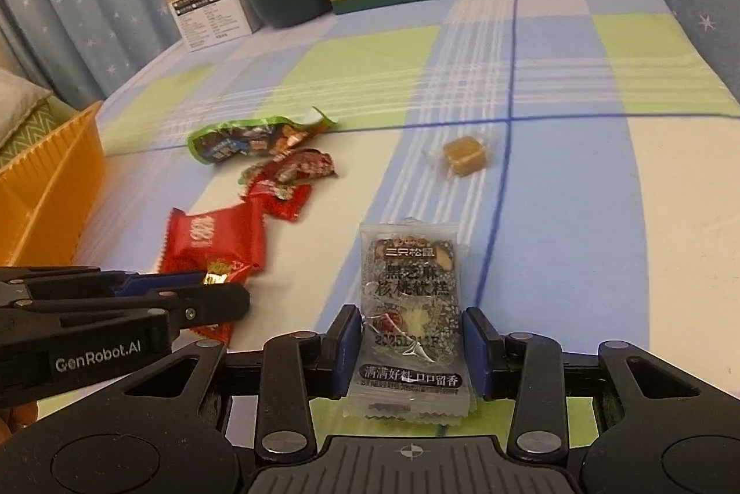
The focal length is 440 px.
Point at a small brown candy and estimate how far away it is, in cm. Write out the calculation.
Location: (465, 153)
Endpoints: (449, 162), (483, 148)
Apparent size = √((483 − 449)² + (162 − 148)²) = 37 px
True size ≈ 2.2 cm
Depth = focal length × true size ÷ apparent size = 440 × 2.2 ÷ 37 = 26.2 cm
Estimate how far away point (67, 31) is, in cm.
89.4
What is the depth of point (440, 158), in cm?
26.4
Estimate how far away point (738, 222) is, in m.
0.174
